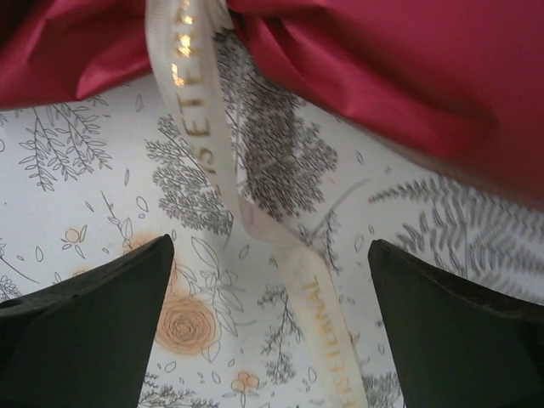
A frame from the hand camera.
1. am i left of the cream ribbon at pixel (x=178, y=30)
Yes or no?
No
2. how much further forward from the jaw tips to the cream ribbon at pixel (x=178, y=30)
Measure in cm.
2.2
